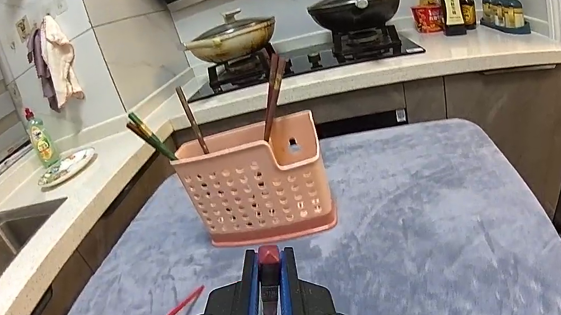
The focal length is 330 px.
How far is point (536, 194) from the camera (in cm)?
89.7
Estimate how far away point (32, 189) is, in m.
0.82
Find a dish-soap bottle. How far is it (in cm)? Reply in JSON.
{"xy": [39, 137], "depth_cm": 91.7}
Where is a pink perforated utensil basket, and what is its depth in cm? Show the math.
Position in the image: (255, 190)
Opposite edges: (192, 201), (324, 167)
Size in pixels = sqrt((324 - 192)^2 + (201 - 167)^2) = 136 px
Real size ≈ 17.9 cm
Depth = focal length * real size / size in pixels = 330 * 17.9 / 136 = 43.4 cm
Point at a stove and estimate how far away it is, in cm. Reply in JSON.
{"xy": [369, 44], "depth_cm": 97.6}
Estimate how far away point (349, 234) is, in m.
0.40
